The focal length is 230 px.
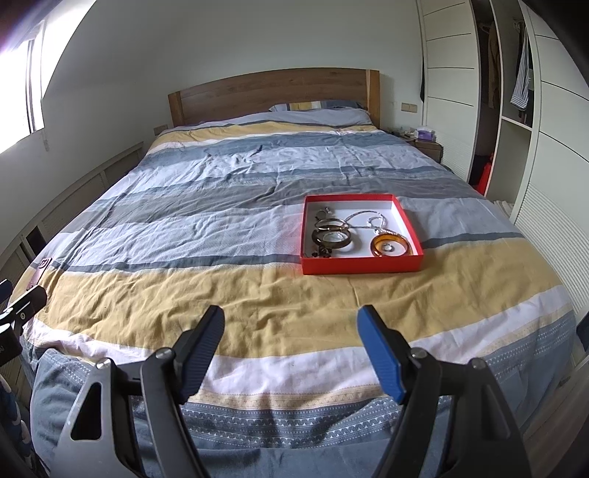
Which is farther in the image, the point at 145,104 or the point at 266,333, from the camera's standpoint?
the point at 145,104

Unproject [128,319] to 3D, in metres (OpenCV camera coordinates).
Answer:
(-0.275, 0.121, 0.296)

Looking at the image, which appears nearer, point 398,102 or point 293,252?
point 293,252

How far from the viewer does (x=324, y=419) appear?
0.621ft

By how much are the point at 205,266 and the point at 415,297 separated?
1.184ft

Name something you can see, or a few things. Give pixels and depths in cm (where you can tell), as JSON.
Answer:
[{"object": "striped duvet", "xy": [228, 235], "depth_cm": 46.4}, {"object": "amber bangle", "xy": [390, 246]}, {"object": "silver chain necklace", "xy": [370, 220]}]

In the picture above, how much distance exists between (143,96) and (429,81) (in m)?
2.68

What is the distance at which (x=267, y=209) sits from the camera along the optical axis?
54.2cm

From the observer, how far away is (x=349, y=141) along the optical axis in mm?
1076

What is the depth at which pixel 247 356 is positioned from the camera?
26.3cm

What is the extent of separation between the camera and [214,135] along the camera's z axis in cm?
136.3

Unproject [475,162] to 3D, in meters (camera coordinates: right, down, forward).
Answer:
(1.352, -0.626, 1.162)

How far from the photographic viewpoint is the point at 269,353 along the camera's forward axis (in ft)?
0.86

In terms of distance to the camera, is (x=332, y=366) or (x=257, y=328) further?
(x=257, y=328)

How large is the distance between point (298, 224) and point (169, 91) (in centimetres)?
206.3

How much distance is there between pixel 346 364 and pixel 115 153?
224.3 cm

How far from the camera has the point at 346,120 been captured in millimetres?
1423

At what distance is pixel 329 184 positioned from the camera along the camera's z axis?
0.63 metres
